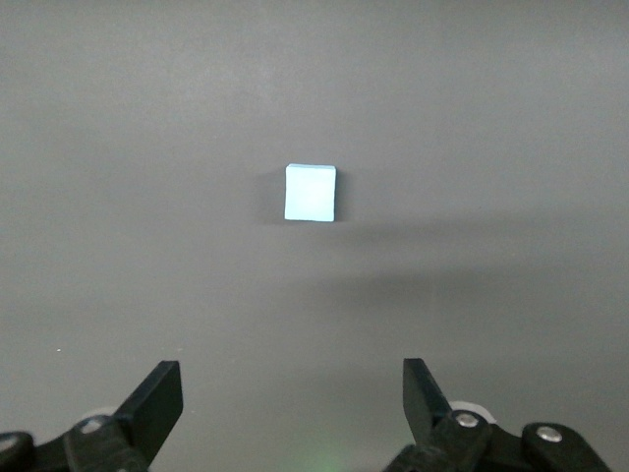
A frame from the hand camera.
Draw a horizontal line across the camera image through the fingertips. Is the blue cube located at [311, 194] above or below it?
above

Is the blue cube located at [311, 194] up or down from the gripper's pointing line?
up

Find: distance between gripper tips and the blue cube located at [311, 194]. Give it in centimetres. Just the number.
30.7

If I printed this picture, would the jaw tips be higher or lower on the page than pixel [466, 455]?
higher

